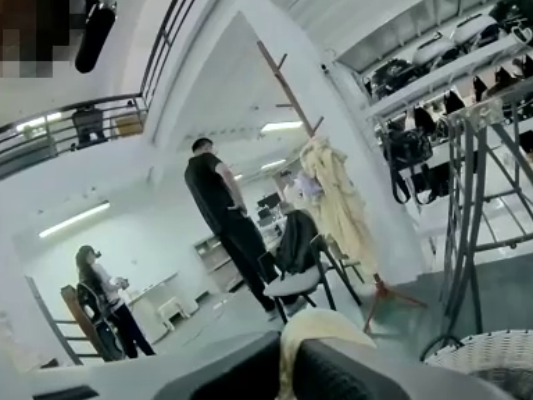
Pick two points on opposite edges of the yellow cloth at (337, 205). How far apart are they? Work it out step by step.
True span ≈ 59.1 cm
Edge pixels: (320, 138), (351, 259)
Apparent span = √((351 − 320)² + (259 − 138)²) = 125 px
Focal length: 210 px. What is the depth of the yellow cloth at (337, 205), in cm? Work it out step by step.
Distance from the camera = focal length × true span / apparent span = 210 × 59.1 / 125 = 99.3 cm
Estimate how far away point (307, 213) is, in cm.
142.0
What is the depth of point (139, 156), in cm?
266.1
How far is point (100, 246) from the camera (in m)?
2.781
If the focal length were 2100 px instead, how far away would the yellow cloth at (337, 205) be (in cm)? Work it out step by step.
Distance from the camera = focal length × true span / apparent span = 2100 × 59.1 / 125 = 992.9 cm
